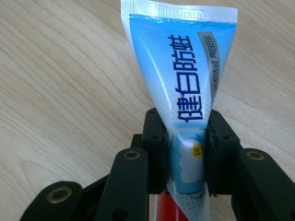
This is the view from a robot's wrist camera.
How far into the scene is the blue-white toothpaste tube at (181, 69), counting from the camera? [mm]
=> 79mm
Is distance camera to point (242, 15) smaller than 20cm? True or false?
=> true
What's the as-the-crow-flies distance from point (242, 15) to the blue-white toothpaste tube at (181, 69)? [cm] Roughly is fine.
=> 9cm
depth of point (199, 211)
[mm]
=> 84mm
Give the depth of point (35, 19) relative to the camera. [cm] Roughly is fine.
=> 16cm
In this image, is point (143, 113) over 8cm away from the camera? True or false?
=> true
